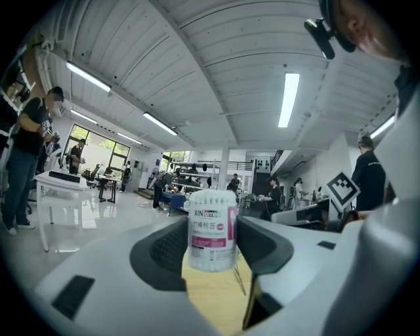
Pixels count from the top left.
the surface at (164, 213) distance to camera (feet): 9
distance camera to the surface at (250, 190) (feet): 16
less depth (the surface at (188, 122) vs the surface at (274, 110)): surface at (274, 110)
